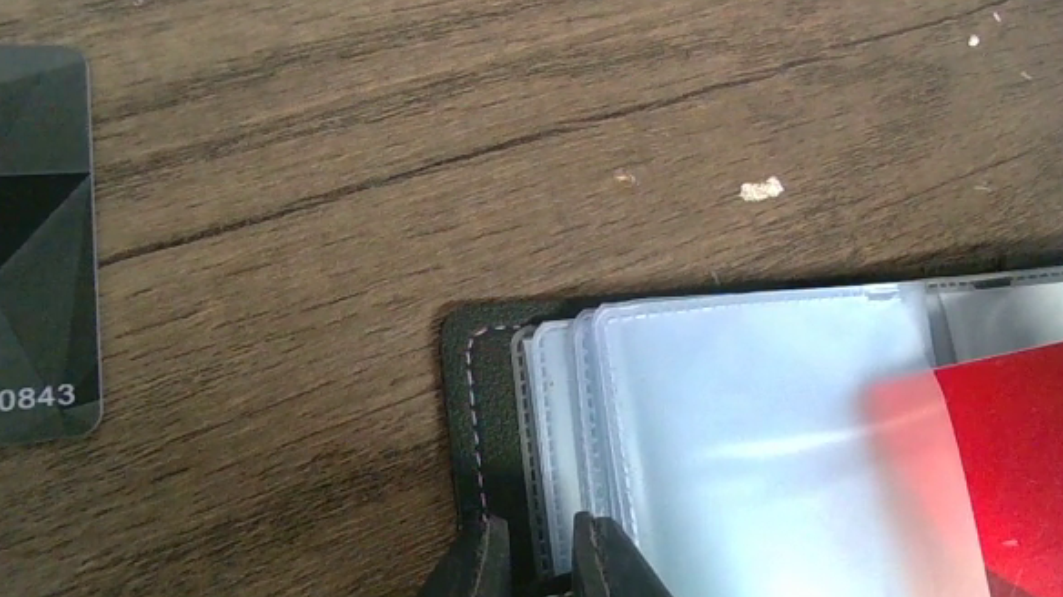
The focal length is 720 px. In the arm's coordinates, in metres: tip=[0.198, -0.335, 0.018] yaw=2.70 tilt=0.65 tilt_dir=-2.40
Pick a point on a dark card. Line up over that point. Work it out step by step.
Dark card: pixel (22, 250)
Spot straight below the gripper: (533, 557)
Error right in the image ≈ -0.068 m
Error up in the image ≈ 0.041 m
Image right, in the arm's axes = (cos(yaw), sin(yaw)) = (cos(2.70), sin(2.70)) = (-0.904, 0.427)
Image up, in the arm's axes = (-sin(yaw), cos(yaw)) = (-0.427, -0.904)
Move = error right × image right + error up × image up = -0.068 × (-0.904, 0.427) + 0.041 × (-0.427, -0.904) = (0.044, -0.066) m
Target = tip + move = (0.198, -0.335) + (0.044, -0.066) = (0.242, -0.401) m
Length of the move = √(0.044² + (-0.066)²) = 0.079 m
Lined up to begin with (within 0.02 m)? 0.079 ≥ 0.02, so no
